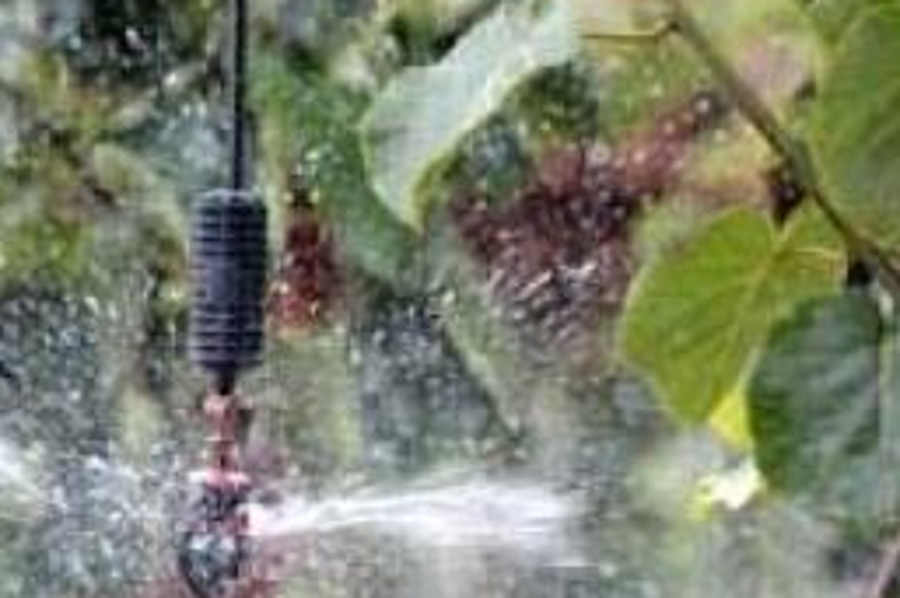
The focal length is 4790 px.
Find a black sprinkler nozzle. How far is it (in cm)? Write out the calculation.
Pixel: (225, 285)
Endpoints: (225, 389), (229, 190)
Size in pixels = sqrt((229 - 225)^2 + (389 - 190)^2) = 199 px
Real size: about 6.9 cm
Depth = focal length * real size / size in pixels = 4790 * 6.9 / 199 = 166.1 cm
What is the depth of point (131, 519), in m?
1.803
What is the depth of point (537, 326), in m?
1.929
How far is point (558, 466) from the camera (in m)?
1.892
